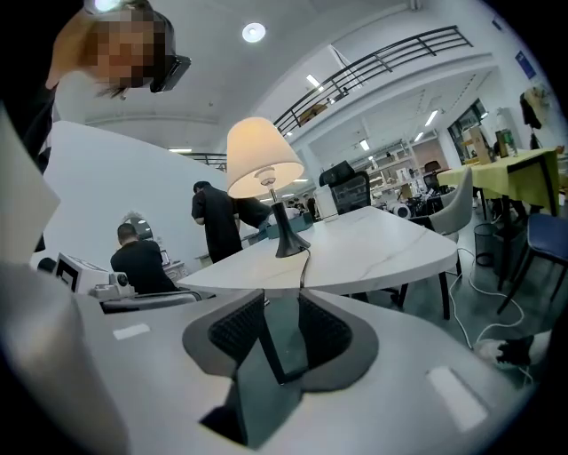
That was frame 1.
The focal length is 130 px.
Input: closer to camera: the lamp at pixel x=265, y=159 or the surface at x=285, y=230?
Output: lamp at pixel x=265, y=159
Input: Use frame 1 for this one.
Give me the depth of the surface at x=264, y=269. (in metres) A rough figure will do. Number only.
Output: 0.3
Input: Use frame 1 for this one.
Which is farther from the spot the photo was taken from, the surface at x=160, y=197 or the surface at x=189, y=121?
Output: surface at x=189, y=121
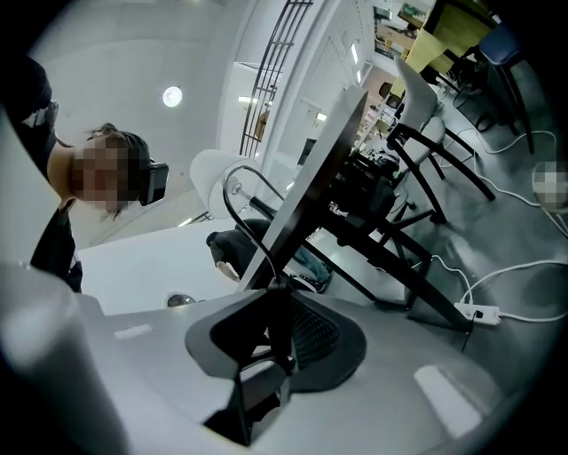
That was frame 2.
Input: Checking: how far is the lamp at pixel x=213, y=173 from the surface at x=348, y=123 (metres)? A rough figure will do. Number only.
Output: 0.3
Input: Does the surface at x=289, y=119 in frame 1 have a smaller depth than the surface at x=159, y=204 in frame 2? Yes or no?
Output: Yes.
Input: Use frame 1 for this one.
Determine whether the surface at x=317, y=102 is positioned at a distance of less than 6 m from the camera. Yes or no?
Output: Yes.
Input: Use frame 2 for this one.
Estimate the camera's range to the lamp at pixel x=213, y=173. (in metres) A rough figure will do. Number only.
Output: 0.3
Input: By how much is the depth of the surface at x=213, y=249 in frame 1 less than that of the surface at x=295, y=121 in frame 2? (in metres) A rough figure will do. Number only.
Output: 1.7
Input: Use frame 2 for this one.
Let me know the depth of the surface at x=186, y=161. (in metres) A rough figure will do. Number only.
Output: 4.0
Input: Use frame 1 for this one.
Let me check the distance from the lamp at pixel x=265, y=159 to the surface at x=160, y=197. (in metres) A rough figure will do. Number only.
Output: 2.1
